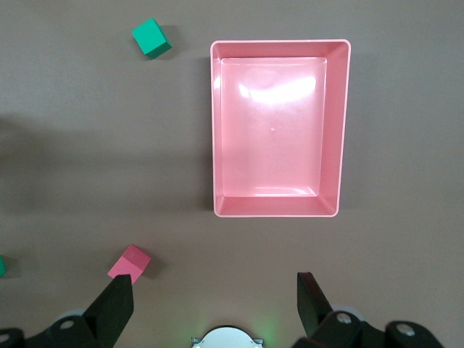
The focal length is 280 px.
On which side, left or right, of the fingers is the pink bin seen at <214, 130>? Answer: left
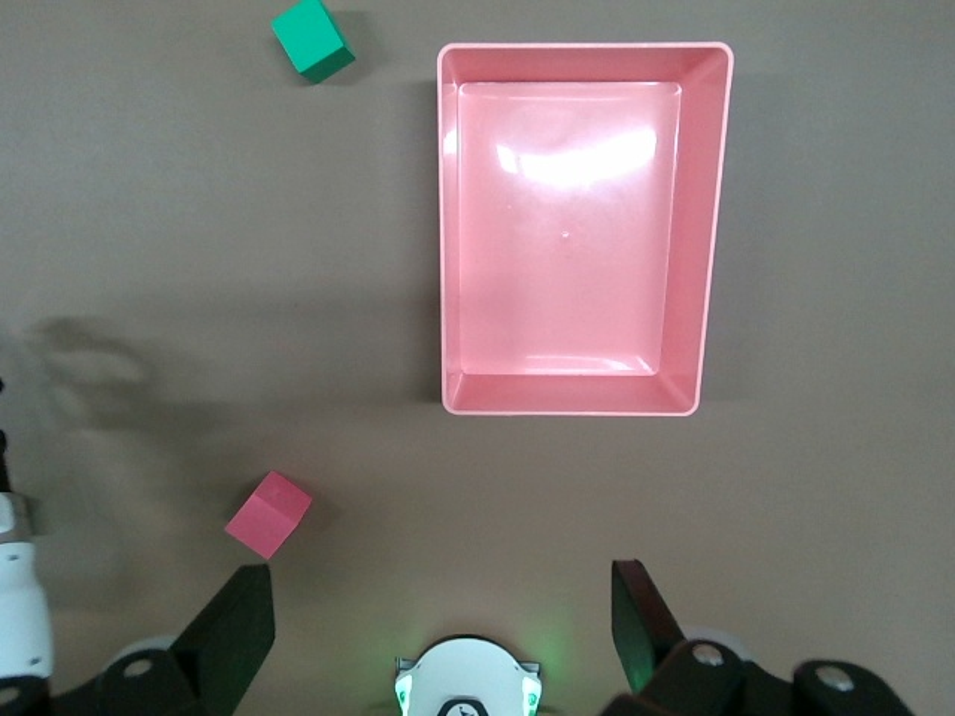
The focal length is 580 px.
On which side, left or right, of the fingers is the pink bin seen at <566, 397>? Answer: right
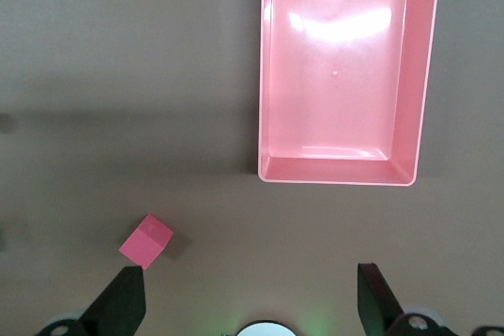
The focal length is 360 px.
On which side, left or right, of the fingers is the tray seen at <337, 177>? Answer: right
